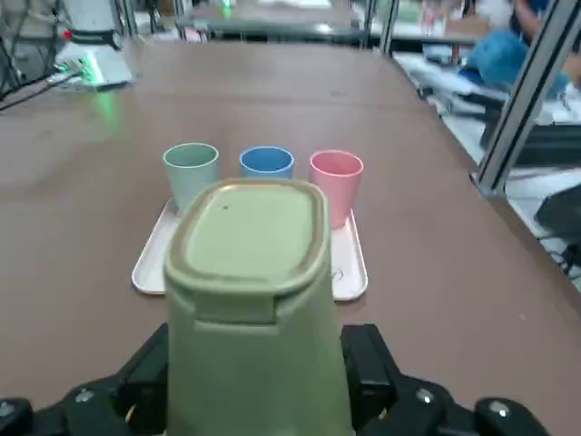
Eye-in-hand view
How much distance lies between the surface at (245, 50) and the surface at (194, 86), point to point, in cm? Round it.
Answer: Approximately 55 centimeters.
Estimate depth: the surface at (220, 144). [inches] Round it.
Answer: Roughly 31 inches from the viewpoint.
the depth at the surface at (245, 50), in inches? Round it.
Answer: Roughly 60 inches from the viewpoint.
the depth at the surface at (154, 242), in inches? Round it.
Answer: It's about 20 inches away.
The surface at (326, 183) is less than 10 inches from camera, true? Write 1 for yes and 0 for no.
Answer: 0
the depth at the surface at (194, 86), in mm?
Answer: The surface at (194, 86) sits about 1092 millimeters away.
